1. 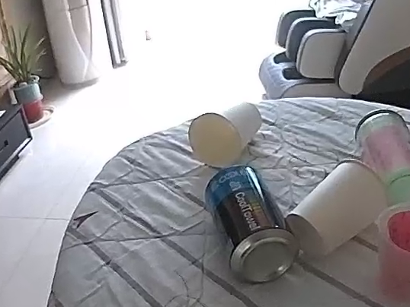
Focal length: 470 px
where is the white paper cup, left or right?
right
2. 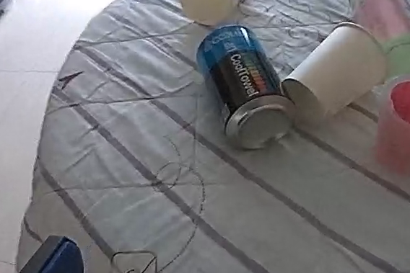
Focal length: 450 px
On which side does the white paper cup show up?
right
